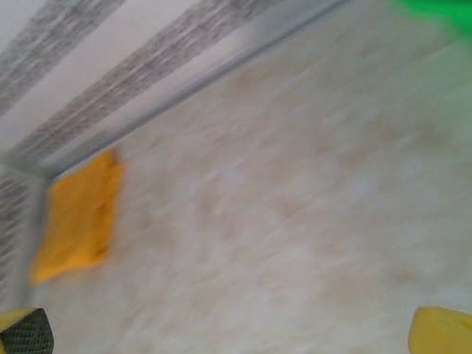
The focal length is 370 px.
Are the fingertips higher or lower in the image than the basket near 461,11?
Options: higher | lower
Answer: lower
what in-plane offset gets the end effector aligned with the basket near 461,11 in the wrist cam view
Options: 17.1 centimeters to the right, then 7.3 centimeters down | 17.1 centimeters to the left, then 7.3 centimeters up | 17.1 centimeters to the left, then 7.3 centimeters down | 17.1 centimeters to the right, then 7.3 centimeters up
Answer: 17.1 centimeters to the right, then 7.3 centimeters up
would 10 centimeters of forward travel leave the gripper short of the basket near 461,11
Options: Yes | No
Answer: Yes
